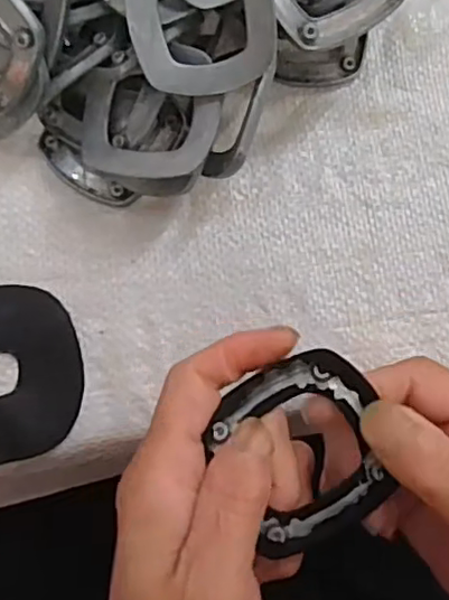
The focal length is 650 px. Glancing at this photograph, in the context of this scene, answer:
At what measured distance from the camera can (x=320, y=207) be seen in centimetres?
30.3

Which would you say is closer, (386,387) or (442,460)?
(442,460)

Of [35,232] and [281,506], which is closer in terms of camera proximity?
[281,506]

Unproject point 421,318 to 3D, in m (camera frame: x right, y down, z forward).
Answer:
(0.092, 0.008, 0.297)

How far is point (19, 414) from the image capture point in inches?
11.71

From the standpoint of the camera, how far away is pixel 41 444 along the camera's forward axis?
0.30 meters

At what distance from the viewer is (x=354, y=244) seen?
0.30m

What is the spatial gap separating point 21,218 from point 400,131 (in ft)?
0.60

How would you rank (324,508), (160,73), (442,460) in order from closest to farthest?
(442,460)
(324,508)
(160,73)

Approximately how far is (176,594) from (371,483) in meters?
0.07

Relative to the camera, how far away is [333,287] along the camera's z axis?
0.982 feet

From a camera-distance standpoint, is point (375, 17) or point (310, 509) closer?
point (310, 509)

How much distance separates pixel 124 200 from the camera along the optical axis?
0.30 metres

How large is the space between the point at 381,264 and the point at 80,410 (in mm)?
151

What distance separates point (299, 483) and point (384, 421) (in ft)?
0.13

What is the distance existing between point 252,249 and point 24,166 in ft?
0.37

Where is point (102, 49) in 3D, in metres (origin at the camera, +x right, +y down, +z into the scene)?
(-0.050, -0.104, 0.269)

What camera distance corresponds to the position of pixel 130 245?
30.3cm

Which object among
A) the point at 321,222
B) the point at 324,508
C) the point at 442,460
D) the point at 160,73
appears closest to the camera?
the point at 442,460

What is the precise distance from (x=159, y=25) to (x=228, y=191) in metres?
0.08

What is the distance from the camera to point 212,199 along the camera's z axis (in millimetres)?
305

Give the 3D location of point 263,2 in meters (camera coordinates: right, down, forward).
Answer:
(0.015, -0.116, 0.245)

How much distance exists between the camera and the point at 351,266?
11.79 inches
